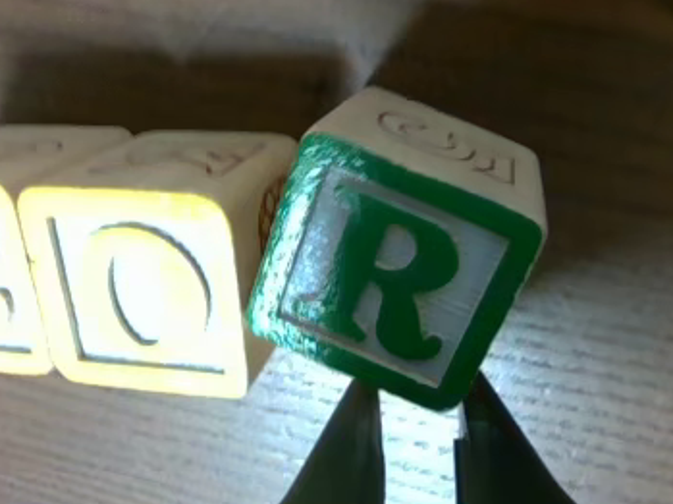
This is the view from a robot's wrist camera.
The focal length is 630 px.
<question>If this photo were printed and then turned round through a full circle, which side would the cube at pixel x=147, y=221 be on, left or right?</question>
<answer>Left</answer>
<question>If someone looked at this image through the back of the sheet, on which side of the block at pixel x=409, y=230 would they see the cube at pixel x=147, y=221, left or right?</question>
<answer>Right</answer>
